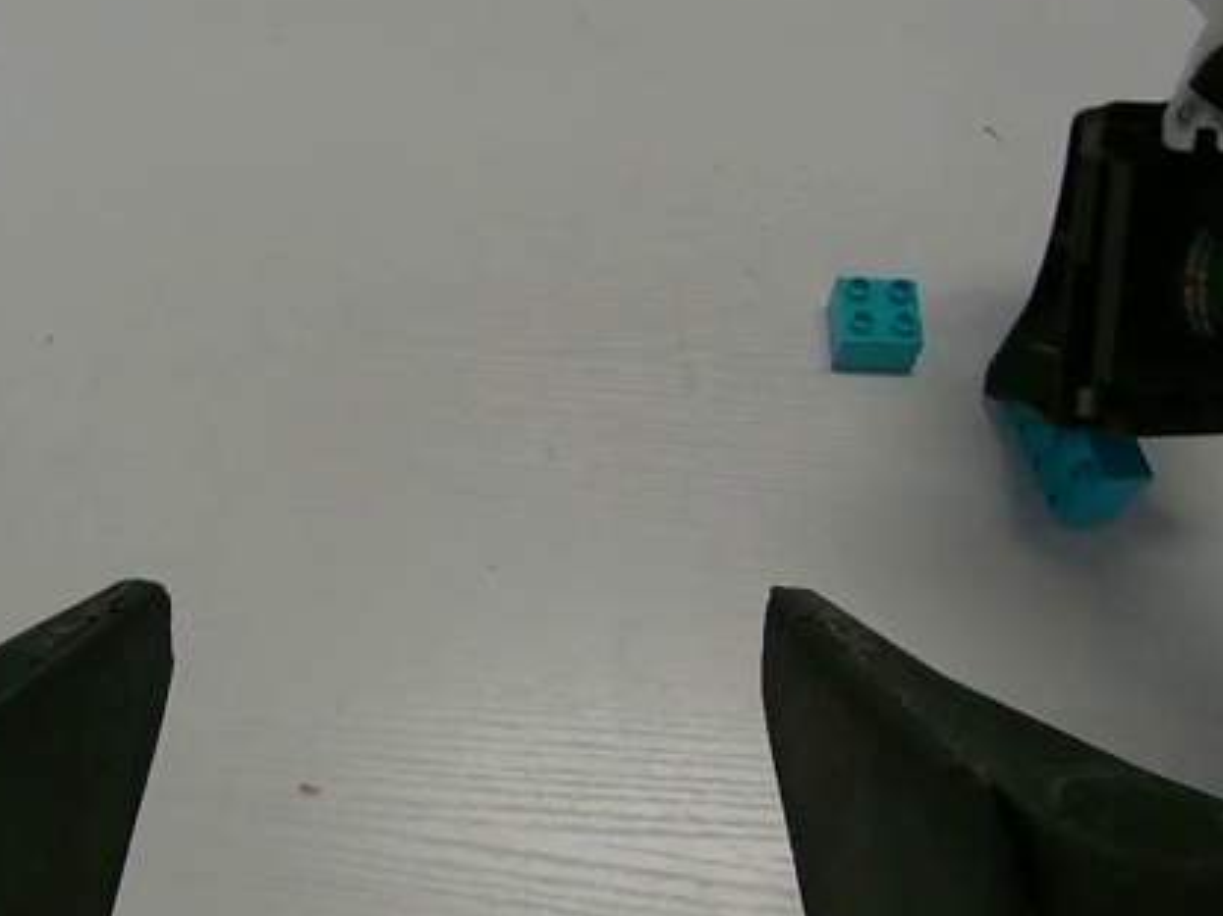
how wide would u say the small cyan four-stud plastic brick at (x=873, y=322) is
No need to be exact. 3 centimeters.
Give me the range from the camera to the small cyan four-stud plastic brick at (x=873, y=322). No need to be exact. 44 centimeters.
